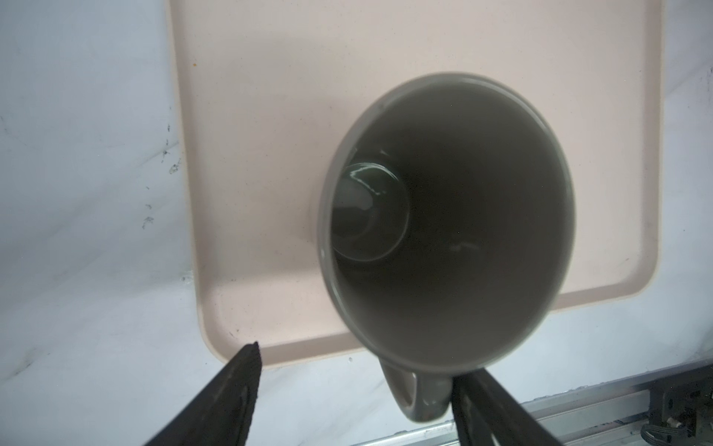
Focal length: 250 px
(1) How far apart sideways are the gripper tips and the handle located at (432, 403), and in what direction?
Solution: About 0.026 meters to the right.
